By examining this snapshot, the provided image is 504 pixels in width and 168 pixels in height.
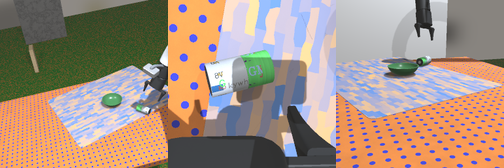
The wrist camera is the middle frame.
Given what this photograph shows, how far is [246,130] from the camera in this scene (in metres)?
0.27

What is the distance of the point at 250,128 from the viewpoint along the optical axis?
27.2 centimetres

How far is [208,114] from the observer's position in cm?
25.7

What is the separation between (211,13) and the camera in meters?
0.24

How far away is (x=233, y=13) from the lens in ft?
0.82
